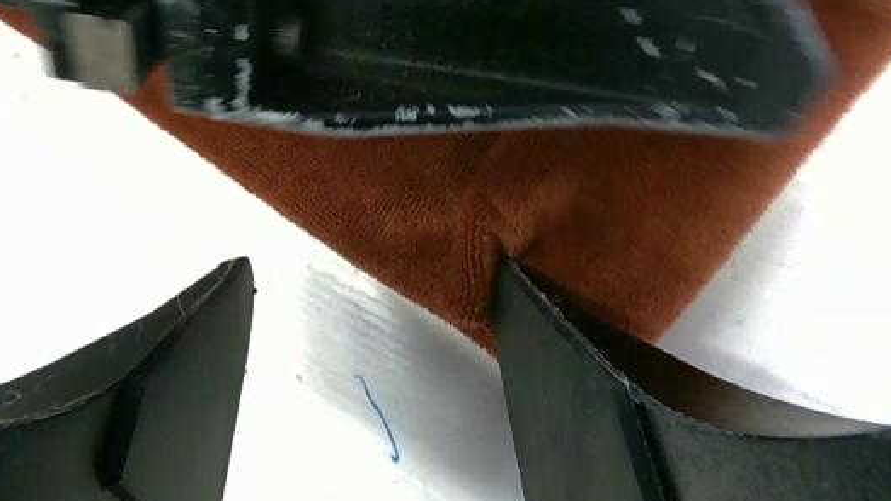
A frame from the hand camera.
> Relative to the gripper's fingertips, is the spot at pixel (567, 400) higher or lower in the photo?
Lower.
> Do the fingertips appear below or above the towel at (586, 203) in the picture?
Below.
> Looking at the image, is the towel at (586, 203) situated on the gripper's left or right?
Right.
